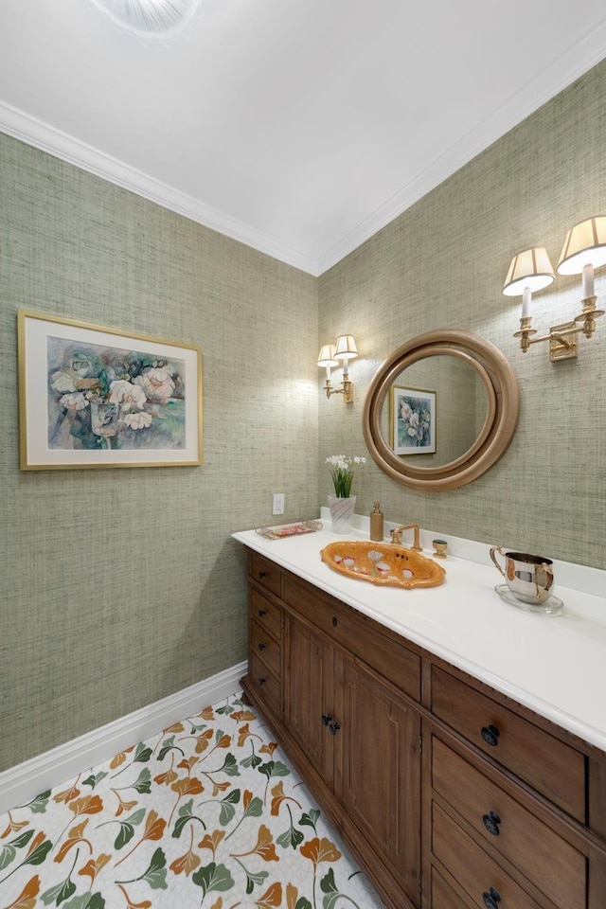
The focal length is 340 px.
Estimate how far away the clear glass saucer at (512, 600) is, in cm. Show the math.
Edges: (495, 591), (563, 607)
Real span ≈ 21.3 cm
Span in pixels = √((563 - 495)² + (607 - 591)²) = 70 px
Distance = focal length · real span / span in pixels = 340 · 21.3 / 70 = 103.5 cm
